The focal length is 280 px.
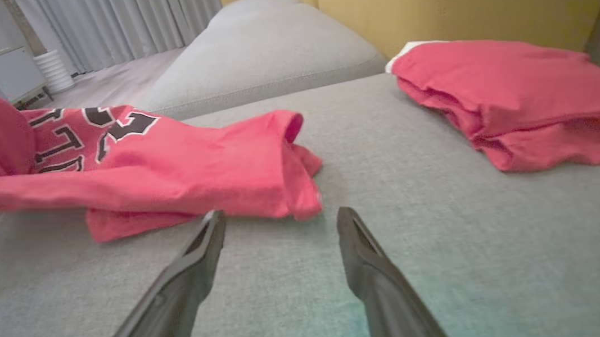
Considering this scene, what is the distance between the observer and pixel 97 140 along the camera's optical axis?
0.26 m

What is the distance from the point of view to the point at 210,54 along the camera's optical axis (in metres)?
0.70

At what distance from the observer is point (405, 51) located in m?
0.29

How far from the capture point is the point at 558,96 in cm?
19.2

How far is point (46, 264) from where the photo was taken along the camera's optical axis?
162mm

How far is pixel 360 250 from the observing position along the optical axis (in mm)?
81

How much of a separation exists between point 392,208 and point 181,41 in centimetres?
371.8

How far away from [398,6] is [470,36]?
152mm

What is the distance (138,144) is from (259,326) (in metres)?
0.16

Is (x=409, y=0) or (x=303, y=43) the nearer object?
(x=409, y=0)

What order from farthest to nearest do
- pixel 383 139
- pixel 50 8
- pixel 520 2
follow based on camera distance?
pixel 50 8, pixel 520 2, pixel 383 139

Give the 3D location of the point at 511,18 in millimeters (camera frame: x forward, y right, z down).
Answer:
(469, 332, -235)

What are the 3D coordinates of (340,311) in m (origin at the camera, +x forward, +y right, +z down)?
(0.121, 0.018, 0.065)

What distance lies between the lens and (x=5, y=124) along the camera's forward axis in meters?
0.22

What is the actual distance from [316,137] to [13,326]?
0.784 ft

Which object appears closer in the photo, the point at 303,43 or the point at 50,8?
the point at 303,43

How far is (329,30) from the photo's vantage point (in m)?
0.73

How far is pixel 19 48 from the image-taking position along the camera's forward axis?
2.12 m

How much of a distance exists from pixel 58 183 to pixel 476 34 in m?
0.59

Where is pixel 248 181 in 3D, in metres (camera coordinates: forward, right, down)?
(0.159, -0.030, 0.008)

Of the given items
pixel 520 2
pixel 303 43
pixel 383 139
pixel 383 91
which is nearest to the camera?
pixel 383 139

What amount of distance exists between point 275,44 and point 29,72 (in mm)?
2739

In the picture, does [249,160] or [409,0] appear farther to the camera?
[409,0]
